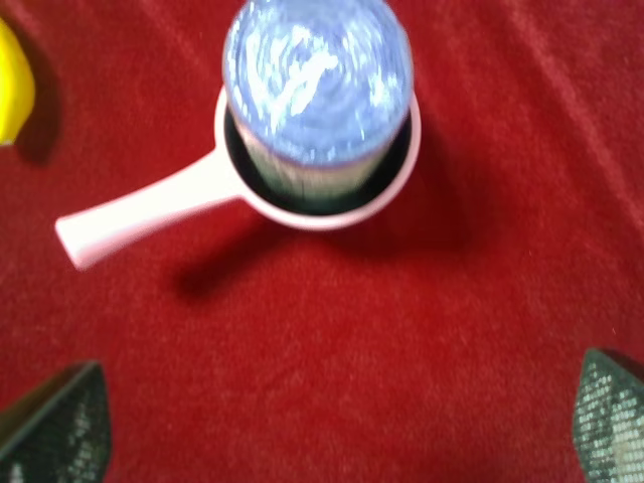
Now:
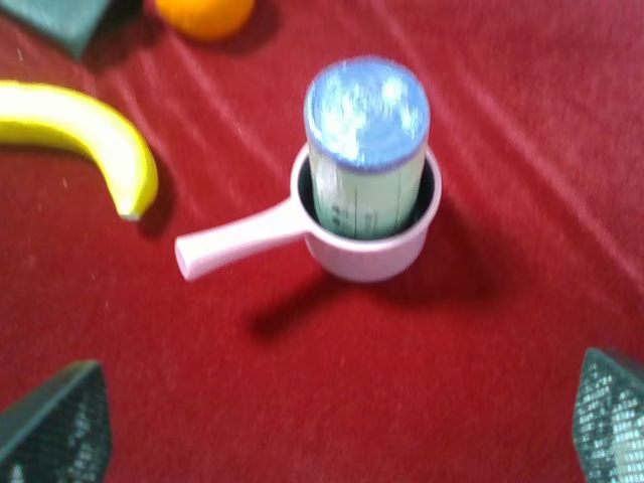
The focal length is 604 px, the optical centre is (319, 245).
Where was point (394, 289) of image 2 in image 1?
[352, 238]
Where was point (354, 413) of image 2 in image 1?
[300, 387]
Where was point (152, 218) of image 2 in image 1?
[34, 136]
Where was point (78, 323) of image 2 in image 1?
out of view
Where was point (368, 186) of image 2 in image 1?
[320, 177]
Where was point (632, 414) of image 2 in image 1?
on the gripper
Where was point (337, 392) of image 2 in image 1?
[280, 364]
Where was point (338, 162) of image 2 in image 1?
[276, 154]
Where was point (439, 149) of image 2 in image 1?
[420, 41]
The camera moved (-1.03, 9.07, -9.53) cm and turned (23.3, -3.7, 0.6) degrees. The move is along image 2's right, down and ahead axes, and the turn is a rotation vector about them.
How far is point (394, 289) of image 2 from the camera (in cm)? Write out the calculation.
Same point in image 1: (352, 238)
Lens distortion: small
With the camera's turn undone = (352, 238) rotated by (-23.3, 3.7, -0.6) degrees = (398, 497)
Shift in y = 497 - 289 = 208 px
Pixels from centre = 497 - 245 = 252 px
Depth = (focal length · move down - pixels from centre · move ahead) / shift = (604 · 9.07 - 252 · (-9.53)) / 208 = (5478.28 - (-2401.56)) / 208 = 7879.84 / 208 = 37.9 cm
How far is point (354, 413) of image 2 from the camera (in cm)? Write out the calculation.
Same point in image 1: (300, 387)
Lens distortion: small
With the camera's turn undone = (300, 387) rotated by (-23.3, 3.7, -0.6) degrees = (343, 693)
Shift in y = 693 - 413 = 280 px
Pixels from centre = 693 - 245 = 448 px
Depth = (focal length · move down - pixels from centre · move ahead) / shift = (604 · 9.07 - 448 · (-9.53)) / 280 = (5478.28 - (-4269.44)) / 280 = 9747.72 / 280 = 34.8 cm
